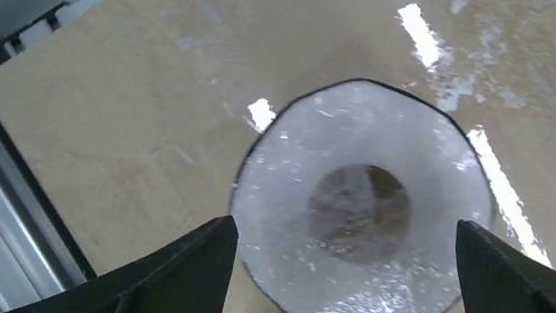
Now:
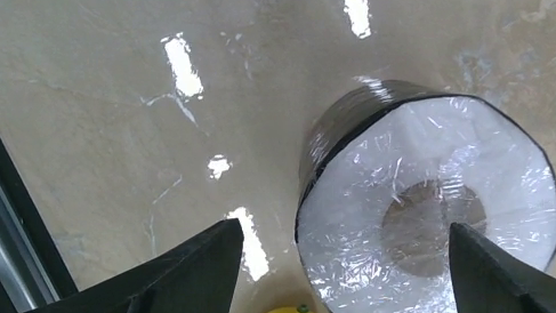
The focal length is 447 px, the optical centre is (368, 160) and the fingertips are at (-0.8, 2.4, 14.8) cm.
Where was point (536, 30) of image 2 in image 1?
[491, 6]
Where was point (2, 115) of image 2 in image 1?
[52, 186]
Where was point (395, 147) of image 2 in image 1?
[295, 143]
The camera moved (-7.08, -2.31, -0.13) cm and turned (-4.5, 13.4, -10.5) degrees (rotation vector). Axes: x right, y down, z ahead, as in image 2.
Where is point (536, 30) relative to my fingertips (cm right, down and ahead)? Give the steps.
Same point in image 1: (491, 6)
Lens distortion: small
Corrected for the turn = (491, 6) rotated by (4.5, -13.4, 10.5) degrees = (414, -11)
Shift in x = 414 - 536 = -122 px
Pixels from centre = 414 - 368 = 46 px
Depth = (focal length × move right - pixels from centre × move ahead) / shift = (447 × (-7.08) - 46 × (-0.13)) / (-122) = (-3164.76 - (-5.98)) / (-122) = -3158.78 / (-122) = 25.9 cm
Right of the camera = (x - centre x) × depth / focal length = (536 - 368) × 25.9 / 447 = 9.7 cm
Down from the camera = (y - centre y) × depth / focal length = (30 - 160) × 25.9 / 447 = -7.5 cm
Offset = (right, down, depth) - fingertips = (9.7, -7.5, 25.9) - (-0.8, 2.4, 14.8) = (10.5, -9.9, 11.1) cm
Between the fingers? no
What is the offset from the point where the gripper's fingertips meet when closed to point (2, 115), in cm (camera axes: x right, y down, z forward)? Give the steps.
Same point in image 1: (52, 186)
Lens distortion: small
Corrected for the turn = (52, 186) rotated by (4.5, -13.4, 10.5) degrees = (-137, 70)
Shift in x = -137 - 2 = -139 px
Pixels from centre = -137 - 368 = -505 px
Depth = (focal length × move right - pixels from centre × move ahead) / shift = (447 × (-7.08) - (-505) × (-0.13)) / (-139) = (-3164.76 - 65.65) / (-139) = -3230.41 / (-139) = 23.2 cm
Right of the camera ≈ -19.3 cm
Down from the camera ≈ -2.3 cm
Offset = (right, down, depth) - fingertips = (-19.3, -2.3, 23.2) - (-0.8, 2.4, 14.8) = (-18.5, -4.7, 8.4) cm
Between the fingers? no
